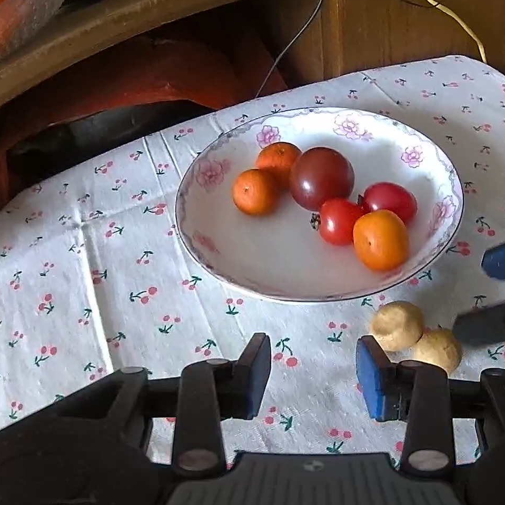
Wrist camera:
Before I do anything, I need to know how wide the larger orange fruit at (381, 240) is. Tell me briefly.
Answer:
About 3.1 centimetres.
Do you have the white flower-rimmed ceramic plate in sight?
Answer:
Yes.
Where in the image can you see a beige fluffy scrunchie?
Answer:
I can't tell, because I don't see any beige fluffy scrunchie.
